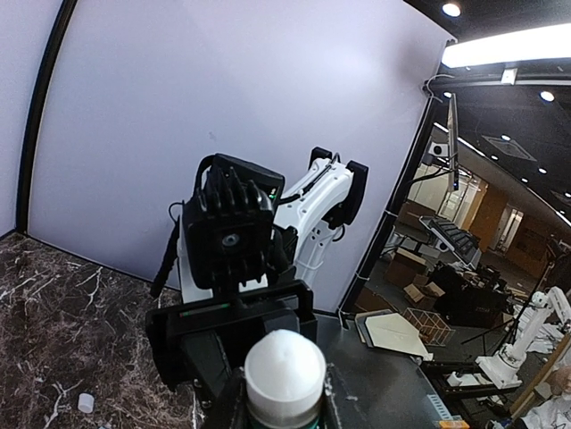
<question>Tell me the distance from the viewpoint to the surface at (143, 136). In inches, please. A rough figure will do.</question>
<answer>Along the camera's viewing axis, the surface at (143, 136) is 27 inches out.</answer>
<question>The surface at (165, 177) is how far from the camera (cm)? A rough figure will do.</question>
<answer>Seen from the camera, the surface at (165, 177) lies at a depth of 73 centimetres.</answer>
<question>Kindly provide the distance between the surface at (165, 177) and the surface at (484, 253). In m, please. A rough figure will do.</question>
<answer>The Euclidean distance from the surface at (165, 177) to the surface at (484, 253) measures 4.74 metres.</answer>
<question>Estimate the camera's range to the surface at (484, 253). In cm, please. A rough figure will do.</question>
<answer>The surface at (484, 253) is at a depth of 392 centimetres.</answer>
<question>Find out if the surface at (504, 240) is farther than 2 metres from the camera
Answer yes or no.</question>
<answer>yes</answer>
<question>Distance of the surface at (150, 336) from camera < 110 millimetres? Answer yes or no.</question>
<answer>no</answer>
